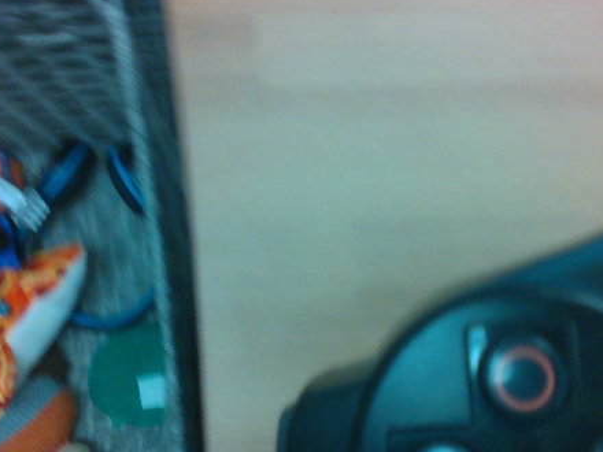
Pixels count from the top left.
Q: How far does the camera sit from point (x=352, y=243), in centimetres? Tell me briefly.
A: Approximately 31.6 centimeters.
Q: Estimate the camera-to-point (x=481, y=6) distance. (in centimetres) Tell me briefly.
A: About 32.1 centimeters.
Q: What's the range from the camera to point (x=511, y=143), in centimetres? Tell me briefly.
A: 31.8 centimeters or so.
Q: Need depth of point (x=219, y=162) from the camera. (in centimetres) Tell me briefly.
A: About 31.8 centimeters.
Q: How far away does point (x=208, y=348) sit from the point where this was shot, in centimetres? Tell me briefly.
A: Around 31.5 centimeters.
